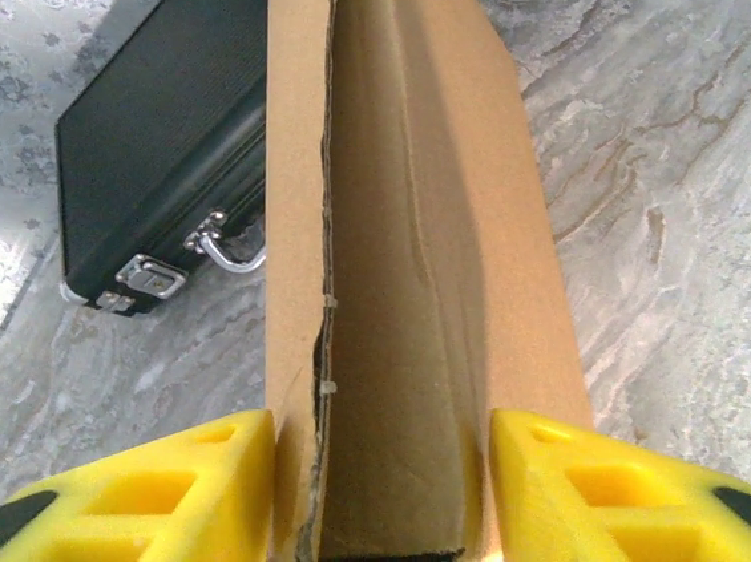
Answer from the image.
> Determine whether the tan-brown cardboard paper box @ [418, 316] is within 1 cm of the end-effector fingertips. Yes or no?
No.
